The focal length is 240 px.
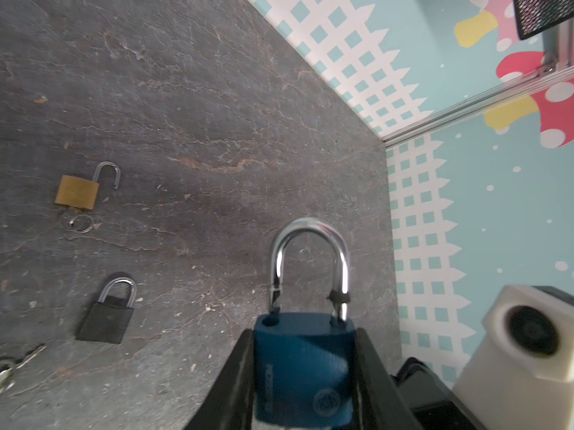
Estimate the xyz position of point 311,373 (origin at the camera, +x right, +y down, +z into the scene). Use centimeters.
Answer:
(0.9, 5.1, 8.5)

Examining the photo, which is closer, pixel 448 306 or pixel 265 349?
pixel 265 349

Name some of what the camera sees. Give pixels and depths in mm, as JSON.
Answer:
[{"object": "blue lock", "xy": [301, 366], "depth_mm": 85}]

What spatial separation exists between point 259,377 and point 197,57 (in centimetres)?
38.0

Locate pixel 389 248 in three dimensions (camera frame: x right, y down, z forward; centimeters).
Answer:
(28.6, 8.6, 65.3)

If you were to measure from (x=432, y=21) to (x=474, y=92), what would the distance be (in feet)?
0.854

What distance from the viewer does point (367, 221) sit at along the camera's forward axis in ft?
1.941

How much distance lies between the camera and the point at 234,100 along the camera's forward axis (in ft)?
1.212

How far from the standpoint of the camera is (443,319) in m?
0.583

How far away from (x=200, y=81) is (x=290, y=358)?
354 millimetres

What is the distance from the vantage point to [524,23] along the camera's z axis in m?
0.319

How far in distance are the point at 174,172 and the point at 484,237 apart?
67.8 cm

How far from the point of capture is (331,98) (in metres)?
0.580

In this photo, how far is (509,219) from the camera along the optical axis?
0.533m

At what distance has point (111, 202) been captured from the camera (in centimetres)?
24.4

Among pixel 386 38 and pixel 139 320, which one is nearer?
pixel 139 320

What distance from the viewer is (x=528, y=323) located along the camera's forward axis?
4.52 inches

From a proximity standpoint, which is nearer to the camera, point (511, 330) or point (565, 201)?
point (511, 330)
